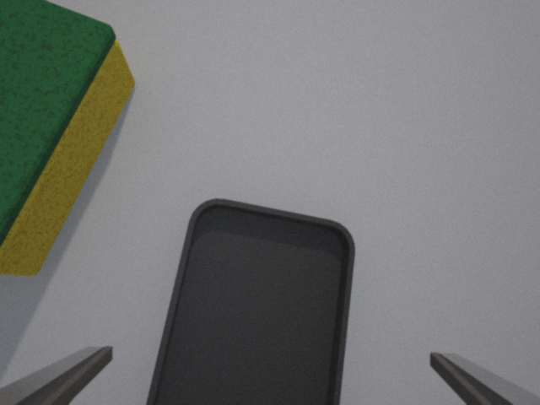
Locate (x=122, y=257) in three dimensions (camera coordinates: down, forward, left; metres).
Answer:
(0.025, 0.152, 0.066)

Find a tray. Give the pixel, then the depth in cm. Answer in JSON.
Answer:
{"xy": [256, 310], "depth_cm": 15.1}

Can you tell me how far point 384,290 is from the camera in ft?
0.540

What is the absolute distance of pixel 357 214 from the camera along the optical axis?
172mm

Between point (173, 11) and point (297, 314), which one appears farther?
point (173, 11)

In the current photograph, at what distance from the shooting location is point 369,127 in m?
0.185

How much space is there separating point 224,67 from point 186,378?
151mm

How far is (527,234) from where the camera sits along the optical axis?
7.19 inches

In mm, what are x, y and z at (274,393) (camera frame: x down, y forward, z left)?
(81, 144, -2)

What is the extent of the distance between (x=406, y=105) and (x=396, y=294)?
10.4 cm

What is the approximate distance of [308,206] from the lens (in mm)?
169

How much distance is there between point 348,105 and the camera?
18.6 centimetres

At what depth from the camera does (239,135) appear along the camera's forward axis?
0.569ft

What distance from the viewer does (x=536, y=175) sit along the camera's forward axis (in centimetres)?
19.2

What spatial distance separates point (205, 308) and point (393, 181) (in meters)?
0.113

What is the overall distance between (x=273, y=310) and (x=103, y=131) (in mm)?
112

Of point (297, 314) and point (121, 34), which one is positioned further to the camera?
point (121, 34)
